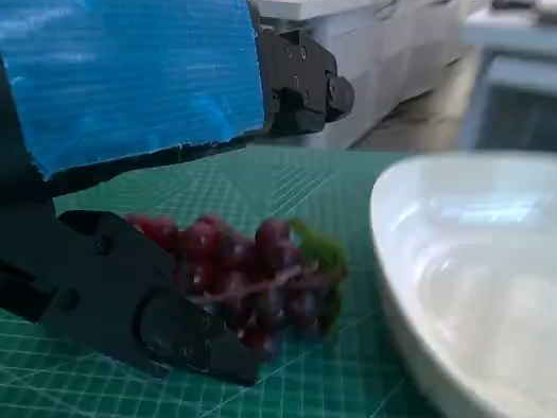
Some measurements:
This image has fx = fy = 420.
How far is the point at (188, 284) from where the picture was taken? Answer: 7.7 inches
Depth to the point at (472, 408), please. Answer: 6.4 inches
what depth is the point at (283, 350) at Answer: 8.7 inches
